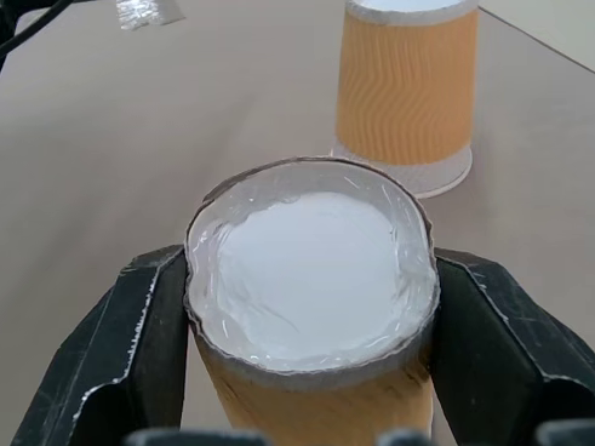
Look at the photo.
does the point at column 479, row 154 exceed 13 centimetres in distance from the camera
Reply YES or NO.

YES.

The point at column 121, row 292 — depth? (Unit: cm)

7.7

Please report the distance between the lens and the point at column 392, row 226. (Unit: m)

0.099

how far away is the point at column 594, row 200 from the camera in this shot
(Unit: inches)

8.8

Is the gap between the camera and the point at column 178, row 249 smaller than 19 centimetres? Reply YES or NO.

YES.

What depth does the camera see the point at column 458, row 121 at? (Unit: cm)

21.5

